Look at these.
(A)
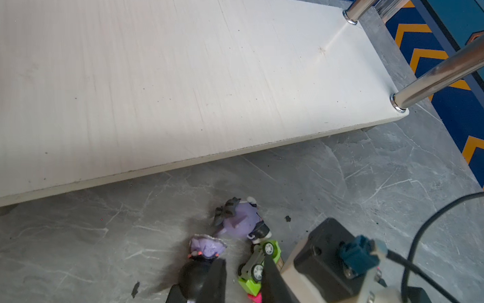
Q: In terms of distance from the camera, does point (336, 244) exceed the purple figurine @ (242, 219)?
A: Nope
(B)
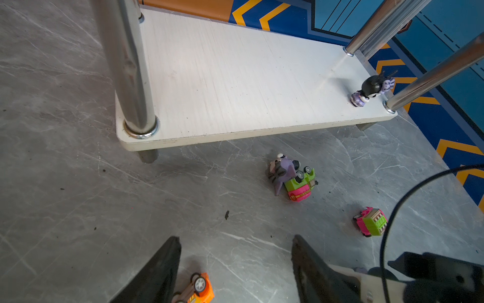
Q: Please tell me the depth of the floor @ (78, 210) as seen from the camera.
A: 6.8 in
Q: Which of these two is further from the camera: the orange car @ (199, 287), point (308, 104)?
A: Point (308, 104)
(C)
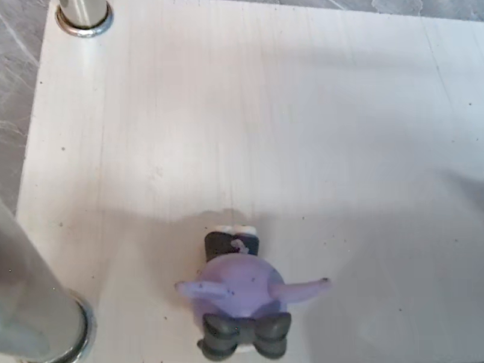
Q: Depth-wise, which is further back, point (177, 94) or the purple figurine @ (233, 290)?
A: Point (177, 94)
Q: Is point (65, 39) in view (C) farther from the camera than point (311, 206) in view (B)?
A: Nope
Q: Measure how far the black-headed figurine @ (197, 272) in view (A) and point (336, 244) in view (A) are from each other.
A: 4.4 in
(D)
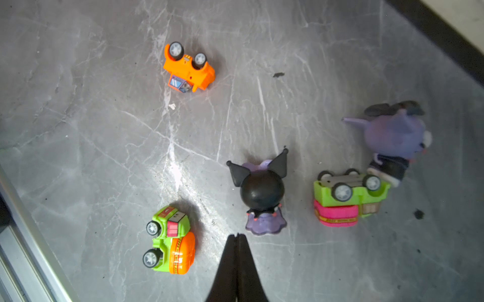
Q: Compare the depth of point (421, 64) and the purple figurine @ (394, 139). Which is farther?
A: Point (421, 64)
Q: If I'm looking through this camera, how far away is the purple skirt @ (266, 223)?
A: 5.3 in
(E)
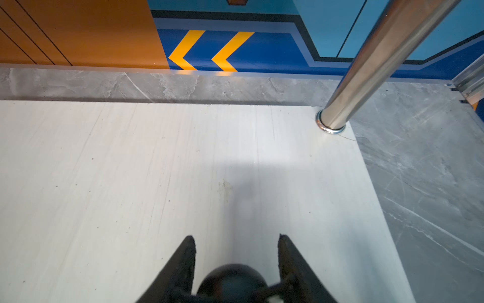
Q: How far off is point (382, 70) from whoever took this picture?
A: 4.8 in
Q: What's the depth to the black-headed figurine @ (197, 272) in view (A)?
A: 7.7 in
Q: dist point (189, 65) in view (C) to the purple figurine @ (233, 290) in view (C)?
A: 5.1 in
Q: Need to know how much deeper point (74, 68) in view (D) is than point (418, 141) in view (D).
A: 2.9 in
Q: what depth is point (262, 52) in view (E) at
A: 12.3 in
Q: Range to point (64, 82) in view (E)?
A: 11.7 in
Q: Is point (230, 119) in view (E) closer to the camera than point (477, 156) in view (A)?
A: Yep
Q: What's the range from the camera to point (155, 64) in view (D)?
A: 7.2 in
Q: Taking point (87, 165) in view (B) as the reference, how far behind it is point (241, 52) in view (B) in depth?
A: 3.1 in
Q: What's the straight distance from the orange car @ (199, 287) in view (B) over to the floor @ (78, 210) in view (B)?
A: 5.6 in
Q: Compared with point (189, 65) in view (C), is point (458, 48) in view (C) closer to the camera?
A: Nope
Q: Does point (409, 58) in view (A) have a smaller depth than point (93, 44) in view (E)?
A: Nope
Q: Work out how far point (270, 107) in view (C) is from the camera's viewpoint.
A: 8.8 in
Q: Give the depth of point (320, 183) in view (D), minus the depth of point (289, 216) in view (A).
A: -5.4 in
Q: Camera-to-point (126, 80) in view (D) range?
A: 7.3 in
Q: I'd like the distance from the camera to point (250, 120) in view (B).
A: 8.4 in
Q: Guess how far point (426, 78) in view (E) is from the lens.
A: 13.5 in
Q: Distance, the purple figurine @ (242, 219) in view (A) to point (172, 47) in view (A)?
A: 6.5 in
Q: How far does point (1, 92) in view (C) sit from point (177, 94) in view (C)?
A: 5.5 in
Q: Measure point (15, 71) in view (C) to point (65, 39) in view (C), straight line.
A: 3.4 in
